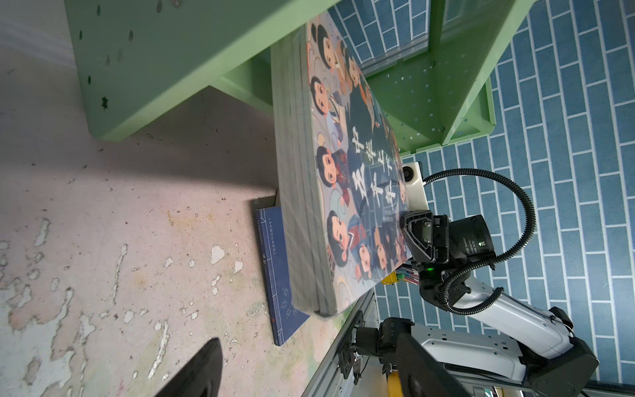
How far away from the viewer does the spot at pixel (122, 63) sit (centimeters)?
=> 14.0 centimeters.
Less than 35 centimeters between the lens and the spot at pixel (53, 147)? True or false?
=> true
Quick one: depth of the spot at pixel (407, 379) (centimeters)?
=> 8.2 centimeters from the camera.
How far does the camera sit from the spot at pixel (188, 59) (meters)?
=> About 0.110 meters.
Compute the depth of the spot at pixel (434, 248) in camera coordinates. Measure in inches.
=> 11.3 inches.
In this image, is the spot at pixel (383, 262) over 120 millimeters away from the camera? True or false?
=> true
